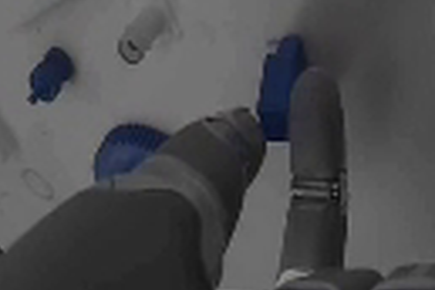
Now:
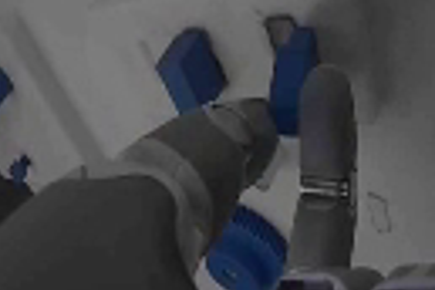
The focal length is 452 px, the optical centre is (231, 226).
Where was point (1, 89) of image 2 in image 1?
out of view
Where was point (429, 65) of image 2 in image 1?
out of view
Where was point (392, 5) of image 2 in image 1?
out of view
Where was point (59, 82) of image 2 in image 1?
out of view
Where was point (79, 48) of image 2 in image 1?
out of view
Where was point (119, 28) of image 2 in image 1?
out of view
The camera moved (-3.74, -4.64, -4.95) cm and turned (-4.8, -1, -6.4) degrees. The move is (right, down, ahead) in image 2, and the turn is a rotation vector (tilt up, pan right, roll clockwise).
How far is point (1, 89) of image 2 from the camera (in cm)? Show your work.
Same point in image 1: out of view, so can't triangulate
Depth ≈ 23.8 cm
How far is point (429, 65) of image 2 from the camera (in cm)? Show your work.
Same point in image 1: out of view, so can't triangulate
Depth ≈ 13.2 cm
